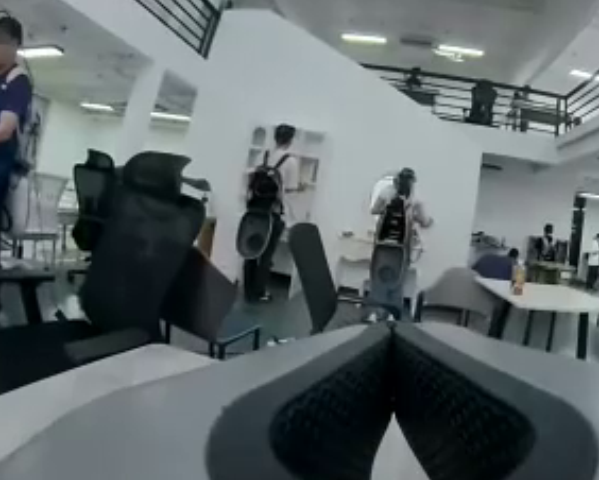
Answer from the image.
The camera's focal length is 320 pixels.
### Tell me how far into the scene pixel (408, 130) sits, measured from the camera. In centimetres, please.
roughly 322.0 centimetres

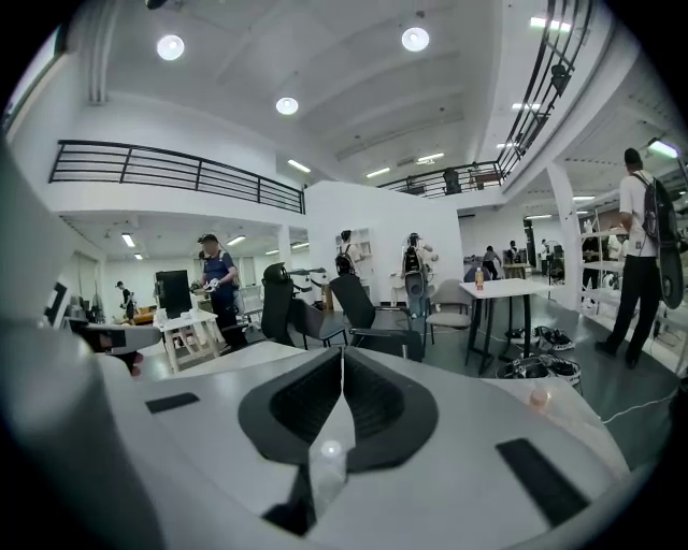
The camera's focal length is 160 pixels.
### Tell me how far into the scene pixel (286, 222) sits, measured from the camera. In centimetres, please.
roughly 396.6 centimetres

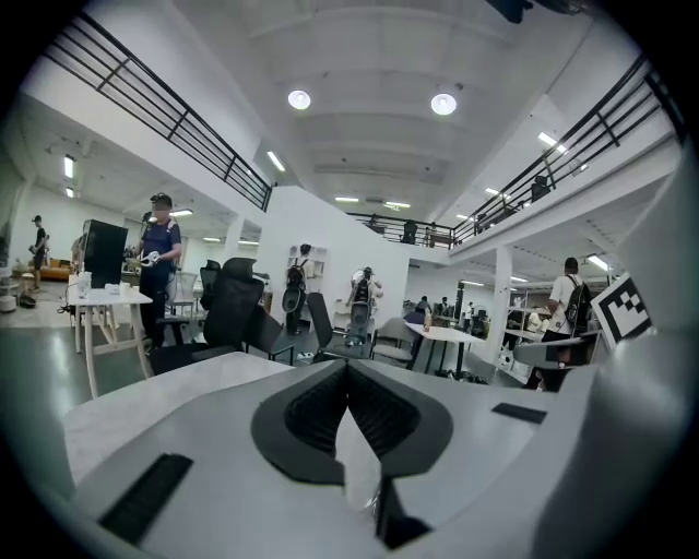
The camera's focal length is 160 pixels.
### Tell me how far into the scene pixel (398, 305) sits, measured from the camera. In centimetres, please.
roughly 334.0 centimetres

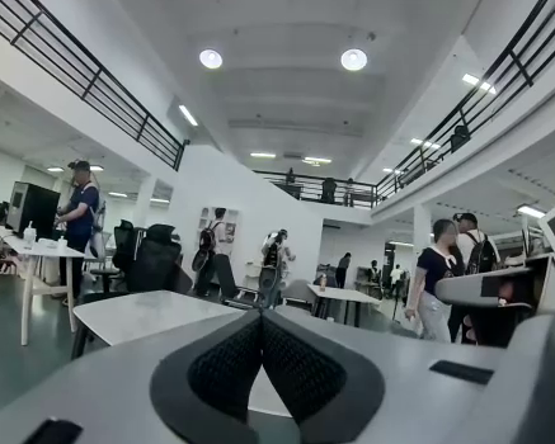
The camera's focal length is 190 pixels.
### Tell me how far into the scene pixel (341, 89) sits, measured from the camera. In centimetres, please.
roughly 464.4 centimetres

